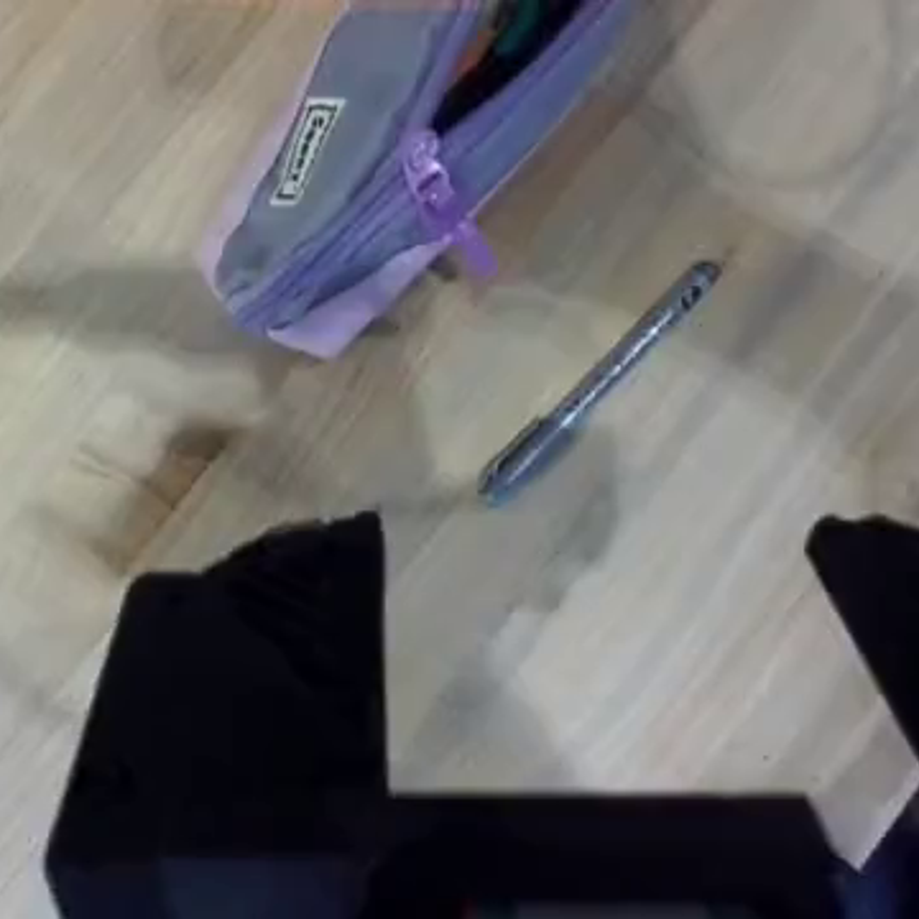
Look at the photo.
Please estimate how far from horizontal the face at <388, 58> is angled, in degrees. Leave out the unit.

60

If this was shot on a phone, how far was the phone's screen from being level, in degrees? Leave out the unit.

15

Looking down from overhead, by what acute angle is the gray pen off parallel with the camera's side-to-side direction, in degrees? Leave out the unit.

43

